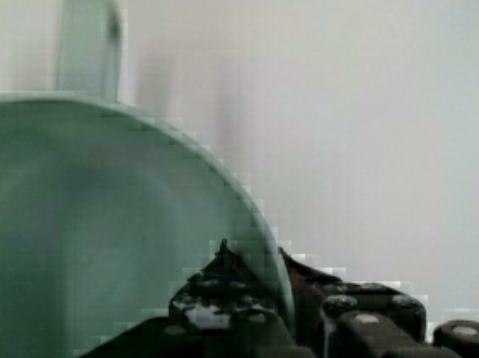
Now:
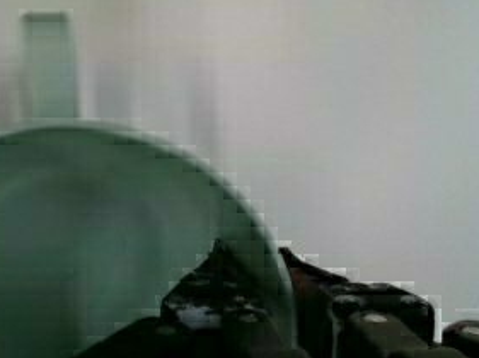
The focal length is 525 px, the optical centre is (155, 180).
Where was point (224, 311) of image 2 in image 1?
on the gripper
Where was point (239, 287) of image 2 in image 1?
on the gripper
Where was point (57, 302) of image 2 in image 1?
out of view
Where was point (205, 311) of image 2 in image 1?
on the gripper
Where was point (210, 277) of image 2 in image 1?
on the gripper
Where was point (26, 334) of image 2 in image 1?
out of view
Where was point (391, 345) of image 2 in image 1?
on the gripper
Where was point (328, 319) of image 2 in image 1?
on the gripper
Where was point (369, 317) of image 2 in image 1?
on the gripper
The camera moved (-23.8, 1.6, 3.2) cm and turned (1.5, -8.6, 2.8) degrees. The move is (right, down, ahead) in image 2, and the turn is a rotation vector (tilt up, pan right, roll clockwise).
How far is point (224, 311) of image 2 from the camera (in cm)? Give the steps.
Match in image 1: it moves with the camera, so can't triangulate
Depth: about 11.8 cm
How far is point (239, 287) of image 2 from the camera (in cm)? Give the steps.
Match in image 1: it moves with the camera, so can't triangulate
Depth: about 13.3 cm
